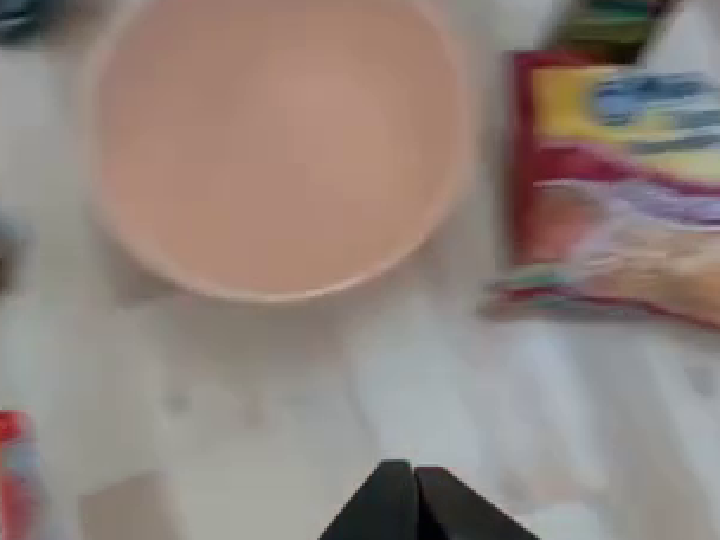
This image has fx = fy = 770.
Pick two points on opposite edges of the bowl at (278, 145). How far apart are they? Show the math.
Physical span ≈ 14.8 cm
Opposite edges: (88, 137), (475, 107)
Apparent span = √((475 − 88)² + (137 − 107)²) = 388 px
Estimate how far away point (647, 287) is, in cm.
31.6
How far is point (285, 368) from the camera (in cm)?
34.7
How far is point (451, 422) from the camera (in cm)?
34.1
